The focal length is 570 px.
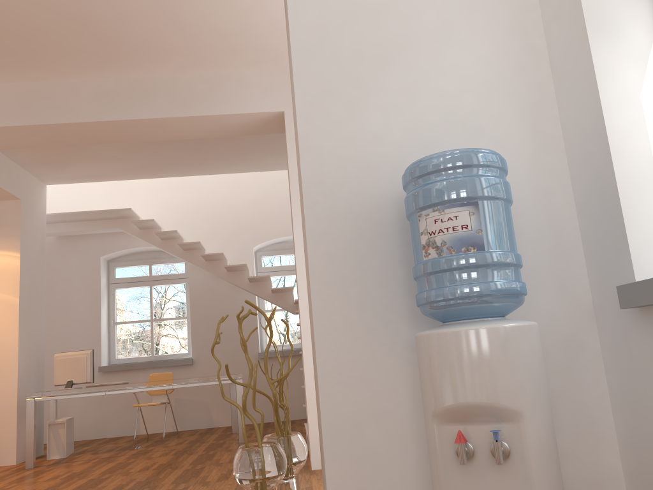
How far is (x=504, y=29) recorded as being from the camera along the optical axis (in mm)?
2485

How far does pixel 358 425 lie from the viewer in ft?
6.93

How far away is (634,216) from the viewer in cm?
202

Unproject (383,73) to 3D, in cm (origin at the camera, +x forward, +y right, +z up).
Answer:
(241, 24, 73)

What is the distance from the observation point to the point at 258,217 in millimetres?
8809

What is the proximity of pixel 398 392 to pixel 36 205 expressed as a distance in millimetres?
6414

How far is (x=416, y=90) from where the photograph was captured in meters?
2.40

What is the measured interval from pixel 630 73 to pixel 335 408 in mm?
1681

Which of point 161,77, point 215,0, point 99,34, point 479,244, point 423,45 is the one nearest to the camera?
point 479,244

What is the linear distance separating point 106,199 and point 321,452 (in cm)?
739

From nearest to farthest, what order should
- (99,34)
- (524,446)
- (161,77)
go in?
(524,446) < (99,34) < (161,77)

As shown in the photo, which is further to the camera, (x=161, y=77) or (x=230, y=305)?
(x=230, y=305)

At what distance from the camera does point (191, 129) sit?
204 inches

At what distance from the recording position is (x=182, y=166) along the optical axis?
7240 millimetres

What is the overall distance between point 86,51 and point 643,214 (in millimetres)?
4184

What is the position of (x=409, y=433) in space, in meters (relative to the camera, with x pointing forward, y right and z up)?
(2.12, 0.31, -0.71)

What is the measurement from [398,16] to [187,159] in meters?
4.96

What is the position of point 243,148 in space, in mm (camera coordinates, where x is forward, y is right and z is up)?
(6806, -1002, 1163)

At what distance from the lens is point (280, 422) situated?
7.76ft

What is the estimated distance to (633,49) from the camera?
2.15 meters

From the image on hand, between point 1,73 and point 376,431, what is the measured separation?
175 inches

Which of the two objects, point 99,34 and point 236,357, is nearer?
point 99,34

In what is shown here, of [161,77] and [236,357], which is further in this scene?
[236,357]
